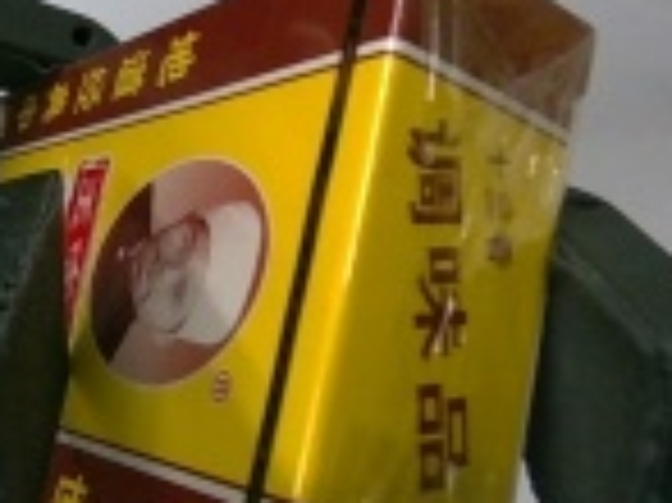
The z-distance from the camera to the spot at pixel [546, 486] is 3.5 inches.
The spot at pixel [84, 349] and the spot at pixel [107, 2] are 7.7 inches apart.
Taking depth into account, the spot at pixel [194, 203] and the spot at pixel [16, 148] are 2.0 inches apart.
